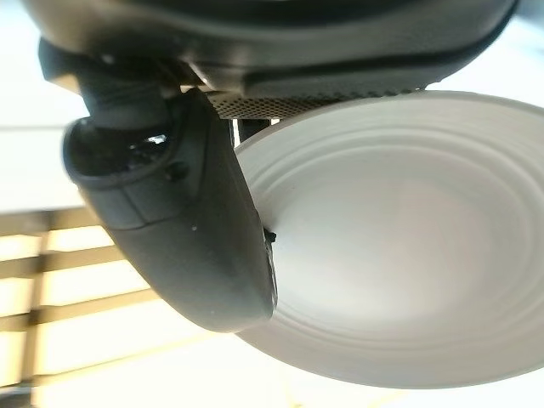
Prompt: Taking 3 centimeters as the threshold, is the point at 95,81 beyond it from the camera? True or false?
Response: True.

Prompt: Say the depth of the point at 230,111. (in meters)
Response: Around 0.086 meters.

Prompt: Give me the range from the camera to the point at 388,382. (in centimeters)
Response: Around 17.6 centimeters.

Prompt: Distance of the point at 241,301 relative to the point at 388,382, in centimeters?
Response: Around 15.8 centimeters.

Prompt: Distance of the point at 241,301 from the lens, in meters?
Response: Around 0.079 meters.

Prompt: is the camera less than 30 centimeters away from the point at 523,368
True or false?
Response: True.

